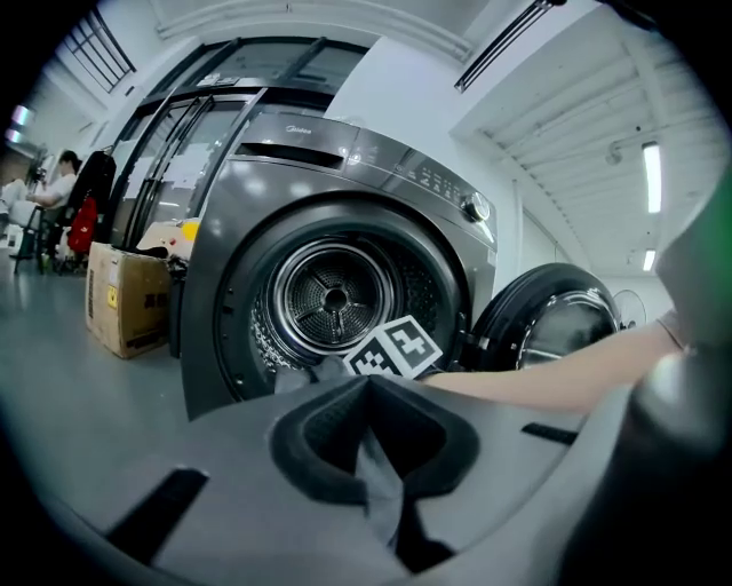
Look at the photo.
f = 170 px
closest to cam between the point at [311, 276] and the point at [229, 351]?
the point at [229, 351]
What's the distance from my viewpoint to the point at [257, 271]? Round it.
23cm
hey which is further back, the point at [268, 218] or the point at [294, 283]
the point at [294, 283]
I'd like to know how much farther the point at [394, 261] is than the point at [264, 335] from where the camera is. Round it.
15cm
